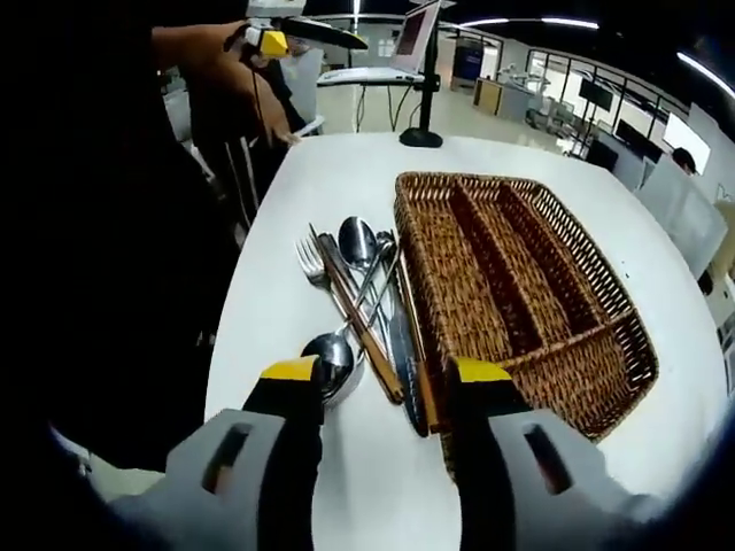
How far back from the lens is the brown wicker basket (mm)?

about 222 millimetres

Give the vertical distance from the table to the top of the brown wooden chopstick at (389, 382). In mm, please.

about 21 millimetres

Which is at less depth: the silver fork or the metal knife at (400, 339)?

the metal knife

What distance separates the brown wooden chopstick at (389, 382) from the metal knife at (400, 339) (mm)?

about 49 millimetres

